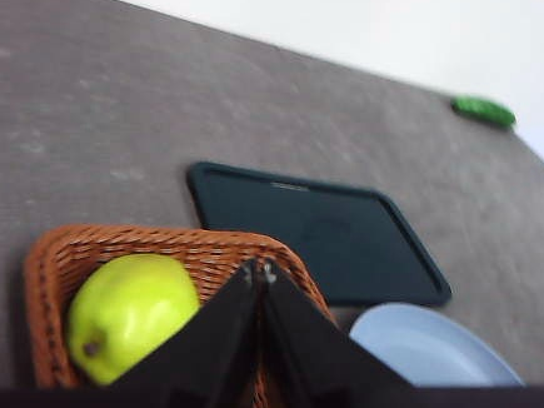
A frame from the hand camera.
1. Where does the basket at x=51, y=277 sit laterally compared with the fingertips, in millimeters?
left: 113 millimeters
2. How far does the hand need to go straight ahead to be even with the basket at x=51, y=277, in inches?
6.0 inches
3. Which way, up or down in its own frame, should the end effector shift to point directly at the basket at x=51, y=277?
down
